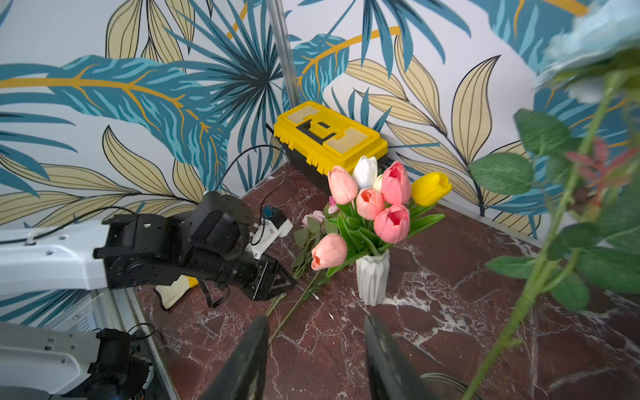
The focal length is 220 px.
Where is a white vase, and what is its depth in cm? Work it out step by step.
Pixel: (372, 265)
Opposite edges: (356, 277), (387, 277)
Apparent span = 387 - 356 = 31 px
Real span ≈ 5.4 cm
Distance = focal length * real span / apparent span = 220 * 5.4 / 31 = 38.3 cm
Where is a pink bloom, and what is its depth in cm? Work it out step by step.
Pixel: (392, 224)
Opposite edges: (373, 226), (409, 222)
Apparent span = sqrt((409 - 373)^2 + (226 - 222)^2) = 36 px
Real span ≈ 3.6 cm
Distance = focal length * real span / apparent span = 220 * 3.6 / 36 = 22.0 cm
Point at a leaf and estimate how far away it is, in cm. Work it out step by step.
Pixel: (472, 113)
Opposite edges: (467, 161), (477, 64)
Apparent span = sqrt((477 - 467)^2 + (161 - 64)^2) = 98 px
Real span ≈ 20.3 cm
Distance = focal length * real span / apparent span = 220 * 20.3 / 98 = 45.6 cm
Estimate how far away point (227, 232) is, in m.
0.304
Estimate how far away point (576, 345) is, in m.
0.392
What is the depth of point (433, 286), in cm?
49.3
